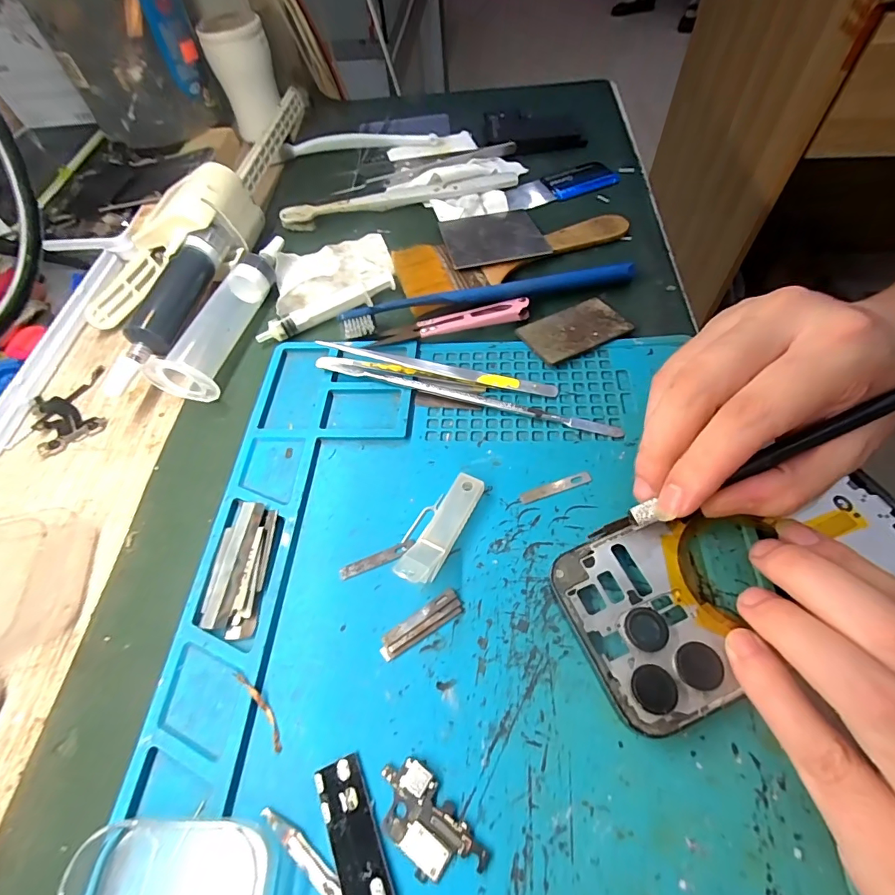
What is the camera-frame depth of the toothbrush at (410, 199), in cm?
34.5
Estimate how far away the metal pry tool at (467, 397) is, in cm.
24.5
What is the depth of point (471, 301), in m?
0.269
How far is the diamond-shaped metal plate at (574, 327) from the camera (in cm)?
26.5
